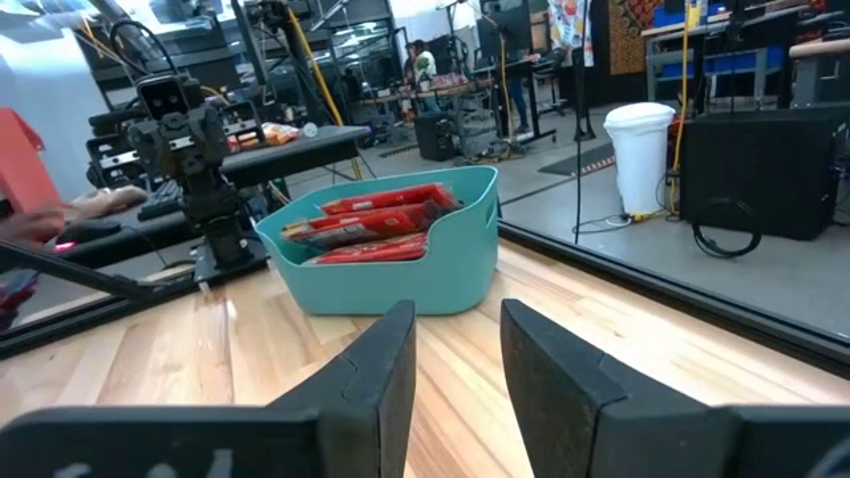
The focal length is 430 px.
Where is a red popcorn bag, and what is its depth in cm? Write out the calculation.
Location: (423, 193)
Opposite edges: (333, 200), (453, 196)
Apparent size = √((453 - 333)² + (200 - 196)²) = 120 px
True size ≈ 15.1 cm
Depth = focal length · true size / apparent size = 430 · 15.1 / 120 = 54.1 cm
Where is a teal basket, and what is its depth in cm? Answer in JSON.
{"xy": [338, 290], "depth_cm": 48.2}
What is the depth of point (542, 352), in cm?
7.9
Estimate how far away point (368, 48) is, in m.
5.23
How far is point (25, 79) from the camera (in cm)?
409.1
